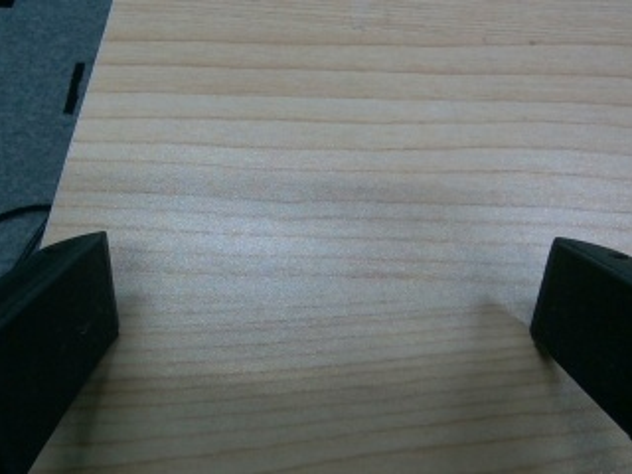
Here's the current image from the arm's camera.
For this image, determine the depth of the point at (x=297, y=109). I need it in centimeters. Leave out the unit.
12.7
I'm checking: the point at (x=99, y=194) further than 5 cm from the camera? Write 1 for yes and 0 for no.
1
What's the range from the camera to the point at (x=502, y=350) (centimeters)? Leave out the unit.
10.3
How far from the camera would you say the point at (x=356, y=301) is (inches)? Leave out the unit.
4.2
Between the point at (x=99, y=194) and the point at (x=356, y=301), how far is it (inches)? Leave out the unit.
2.9
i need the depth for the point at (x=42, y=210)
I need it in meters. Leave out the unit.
0.702
